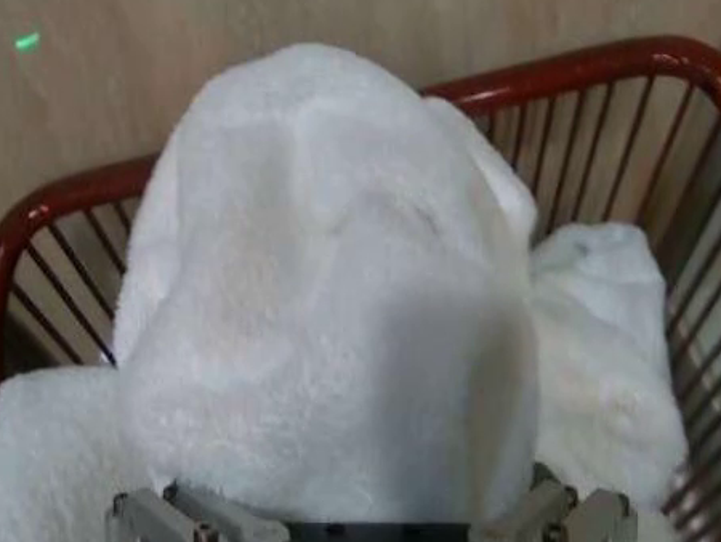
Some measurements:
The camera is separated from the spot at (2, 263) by 28 cm.
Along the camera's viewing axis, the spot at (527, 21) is 30 cm out.
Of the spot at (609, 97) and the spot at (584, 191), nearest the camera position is the spot at (609, 97).
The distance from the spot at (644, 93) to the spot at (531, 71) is 7 cm.
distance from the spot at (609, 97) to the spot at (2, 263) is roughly 35 cm
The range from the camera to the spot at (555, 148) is 32 cm.
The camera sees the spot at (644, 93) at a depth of 30 cm.
